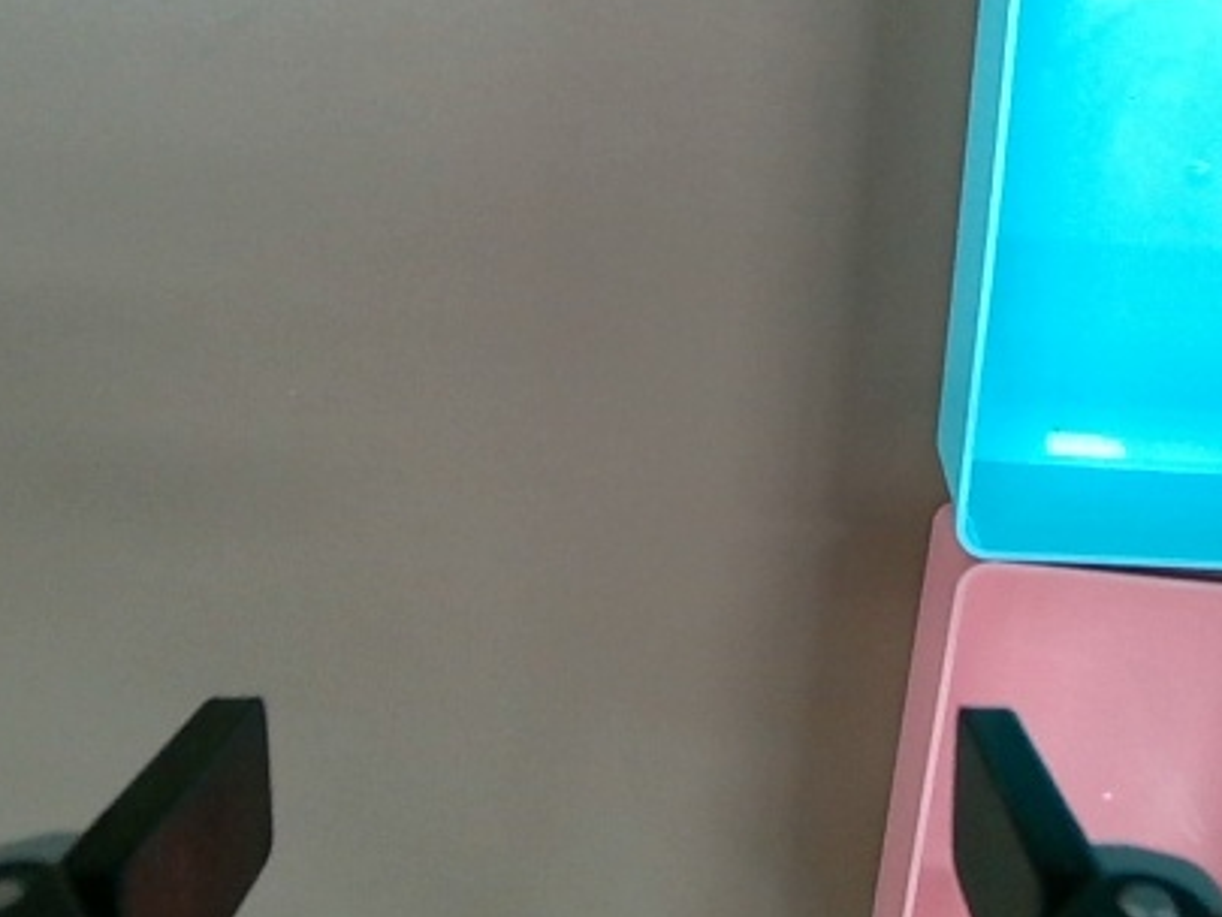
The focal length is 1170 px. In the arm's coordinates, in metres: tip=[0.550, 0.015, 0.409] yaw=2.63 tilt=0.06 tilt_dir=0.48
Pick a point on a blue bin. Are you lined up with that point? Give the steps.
Blue bin: pixel (994, 182)
Where the gripper would land: (694, 291)
Offset right in the image ≈ 0.122 m
Offset up in the image ≈ 0.057 m
Image right, in the arm's axes = (cos(yaw), sin(yaw)) = (cos(2.63), sin(2.63)) = (-0.872, 0.490)
Image up, in the arm's axes = (-sin(yaw), cos(yaw)) = (-0.490, -0.872)
Move = offset right × image right + offset up × image up = 0.122 × (-0.872, 0.490) + 0.057 × (-0.490, -0.872) = (-0.134, 0.010) m
Target = tip + move = (0.550, 0.015) + (-0.134, 0.010) = (0.416, 0.025) m
Length of the move = √((-0.134)² + 0.010²) = 0.134 m
Lined up (within 0.02 m)? 0.134 ≥ 0.02, so no
